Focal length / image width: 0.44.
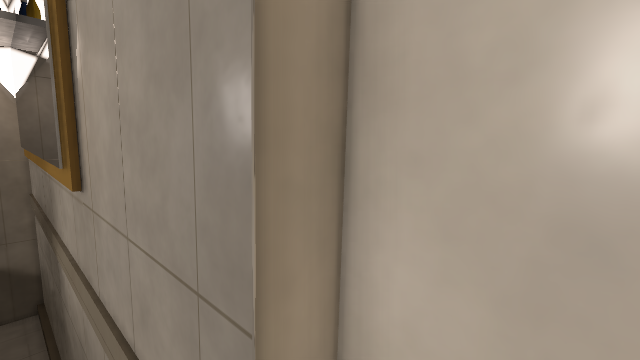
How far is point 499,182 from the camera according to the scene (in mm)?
141

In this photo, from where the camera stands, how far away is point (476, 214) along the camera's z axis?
149mm

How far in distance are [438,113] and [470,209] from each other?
0.05m

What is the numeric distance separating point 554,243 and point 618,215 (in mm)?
24

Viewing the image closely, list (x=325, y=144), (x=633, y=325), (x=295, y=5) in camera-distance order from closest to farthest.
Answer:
(x=633, y=325) < (x=295, y=5) < (x=325, y=144)

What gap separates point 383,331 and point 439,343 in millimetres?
37

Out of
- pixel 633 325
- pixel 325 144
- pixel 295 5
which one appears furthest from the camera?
pixel 325 144

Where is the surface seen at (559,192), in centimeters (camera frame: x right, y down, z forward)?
(10.4, 0.5, 12.6)

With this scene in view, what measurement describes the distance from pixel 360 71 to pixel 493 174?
0.328 feet

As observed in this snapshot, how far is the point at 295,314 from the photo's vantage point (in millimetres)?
181

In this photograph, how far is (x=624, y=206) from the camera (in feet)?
0.37

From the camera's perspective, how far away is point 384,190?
18.3 centimetres

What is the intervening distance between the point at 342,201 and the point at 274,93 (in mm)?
90

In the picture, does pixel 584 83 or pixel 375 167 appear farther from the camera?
pixel 375 167

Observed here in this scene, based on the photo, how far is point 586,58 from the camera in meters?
0.12

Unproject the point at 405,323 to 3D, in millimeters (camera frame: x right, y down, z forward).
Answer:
(53, 89, 181)

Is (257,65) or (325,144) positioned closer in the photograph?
(257,65)

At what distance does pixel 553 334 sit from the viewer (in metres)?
0.13

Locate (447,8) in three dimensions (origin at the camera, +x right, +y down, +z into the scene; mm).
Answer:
(66, -88, 150)

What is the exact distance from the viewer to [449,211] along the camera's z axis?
0.16 metres

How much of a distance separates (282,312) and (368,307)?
6.2 cm

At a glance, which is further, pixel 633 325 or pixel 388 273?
pixel 388 273

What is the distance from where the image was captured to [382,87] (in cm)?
17.8
